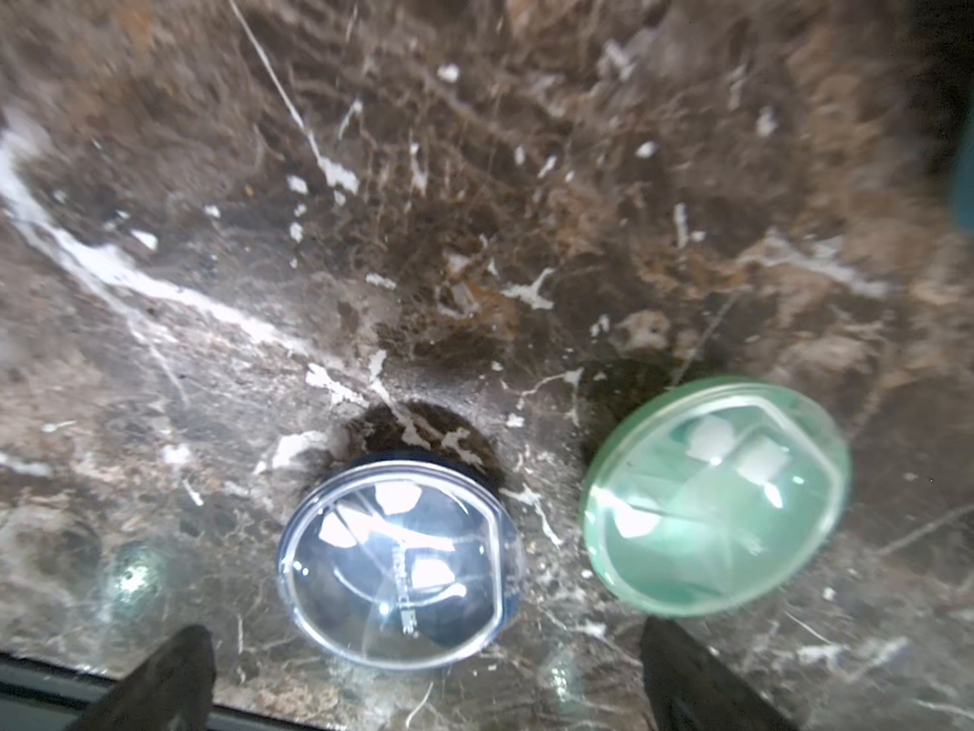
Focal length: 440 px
tip-to-round green pillbox at column 716, row 494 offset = Right: 3.5 in, then up: 0.0 in, then forward: 1.9 in
range to the round navy pillbox at column 399, row 562 from gripper tips = 1.7 in
